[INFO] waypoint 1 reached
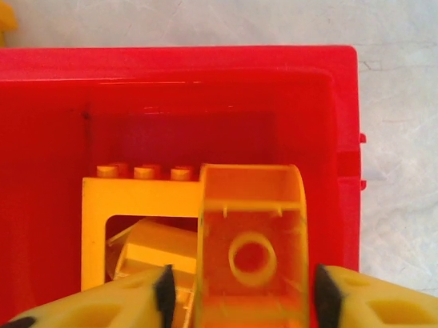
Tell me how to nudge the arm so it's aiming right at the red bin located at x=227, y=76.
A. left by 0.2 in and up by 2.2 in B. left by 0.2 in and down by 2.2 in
A. left by 0.2 in and up by 2.2 in
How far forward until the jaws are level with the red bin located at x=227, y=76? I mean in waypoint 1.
1.0 in
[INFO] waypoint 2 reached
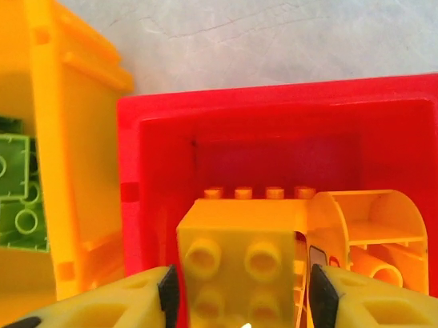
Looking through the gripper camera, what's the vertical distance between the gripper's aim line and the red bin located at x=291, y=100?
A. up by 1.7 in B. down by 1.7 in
A. up by 1.7 in
